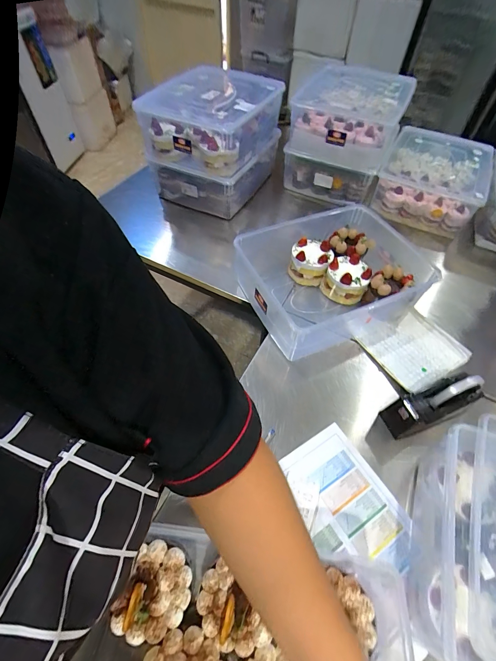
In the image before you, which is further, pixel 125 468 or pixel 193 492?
pixel 193 492

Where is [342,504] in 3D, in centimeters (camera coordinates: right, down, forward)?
(15.3, 28.1, 50.4)

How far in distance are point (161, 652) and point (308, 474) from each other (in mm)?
291

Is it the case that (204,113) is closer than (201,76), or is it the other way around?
(204,113)

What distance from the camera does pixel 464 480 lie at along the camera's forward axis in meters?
0.47

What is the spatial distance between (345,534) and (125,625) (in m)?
0.32

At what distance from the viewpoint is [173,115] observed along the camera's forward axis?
786 millimetres

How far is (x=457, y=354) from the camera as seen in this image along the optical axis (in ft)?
2.14

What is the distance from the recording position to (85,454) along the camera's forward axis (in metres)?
0.18

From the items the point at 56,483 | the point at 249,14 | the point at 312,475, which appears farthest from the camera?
the point at 249,14

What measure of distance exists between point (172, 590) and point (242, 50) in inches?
107.01

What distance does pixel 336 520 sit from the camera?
0.49 m

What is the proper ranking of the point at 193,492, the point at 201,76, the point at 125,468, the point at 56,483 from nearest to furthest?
the point at 56,483, the point at 125,468, the point at 193,492, the point at 201,76

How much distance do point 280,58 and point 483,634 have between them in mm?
2349

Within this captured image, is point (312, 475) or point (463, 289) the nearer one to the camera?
point (312, 475)

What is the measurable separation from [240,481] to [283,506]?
4.6cm

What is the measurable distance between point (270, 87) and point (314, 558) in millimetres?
1043

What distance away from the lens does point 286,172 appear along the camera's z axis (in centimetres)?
101.1

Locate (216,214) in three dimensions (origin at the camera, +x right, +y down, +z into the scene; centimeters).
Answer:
(-9.1, -33.9, 91.5)

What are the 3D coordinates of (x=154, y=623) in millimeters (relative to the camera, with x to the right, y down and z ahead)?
(-107, 336, 359)

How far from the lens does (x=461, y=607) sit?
0.38 m

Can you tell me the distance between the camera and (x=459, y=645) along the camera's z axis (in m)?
0.37

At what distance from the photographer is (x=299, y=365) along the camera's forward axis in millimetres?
660
